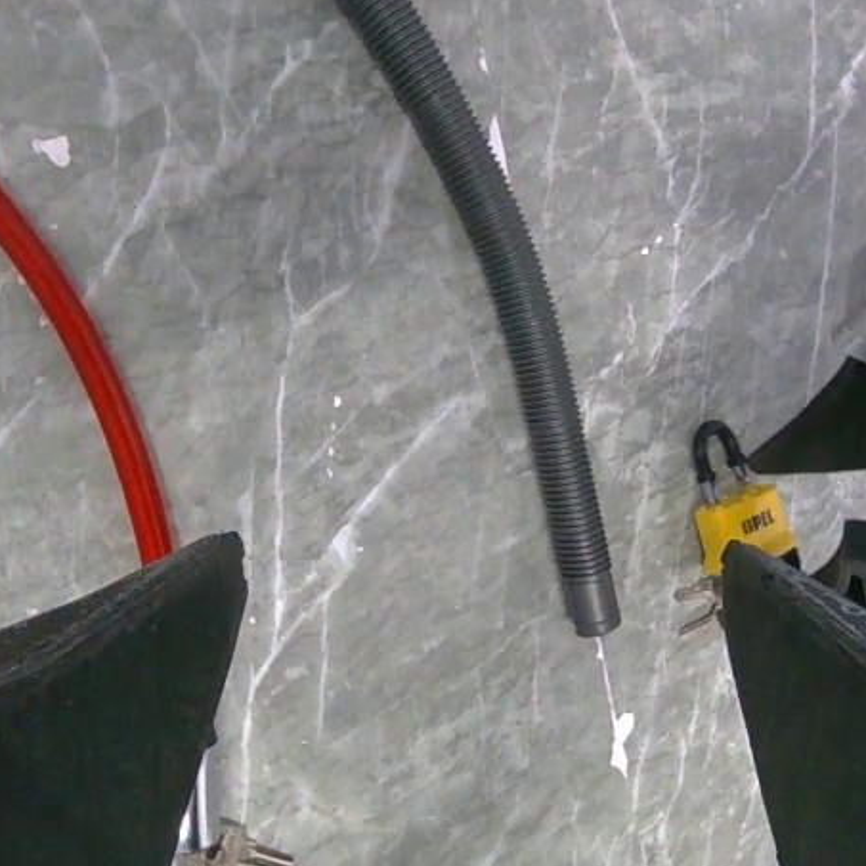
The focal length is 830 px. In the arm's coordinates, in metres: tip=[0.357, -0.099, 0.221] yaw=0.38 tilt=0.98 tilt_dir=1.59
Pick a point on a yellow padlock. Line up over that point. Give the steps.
Yellow padlock: pixel (744, 515)
Where the gripper would land: (263, 502)
Error right in the picture ≈ 0.235 m
Error up in the picture ≈ -0.009 m
Picture right, in the arm's axes = (cos(yaw), sin(yaw)) = (cos(0.38), sin(0.38)) = (0.929, 0.371)
Picture up, in the arm's axes = (-sin(yaw), cos(yaw)) = (-0.371, 0.929)
Move = error right × picture right + error up × picture up = 0.235 × (0.929, 0.371) + (-0.009) × (-0.371, 0.929) = (0.222, 0.079) m
Target = tip + move = (0.357, -0.099) + (0.222, 0.079) = (0.579, -0.020) m
Distance to move = √(0.222² + 0.079²) = 0.236 m
Lined up already (within 0.02 m)? 0.236 ≥ 0.02, so no
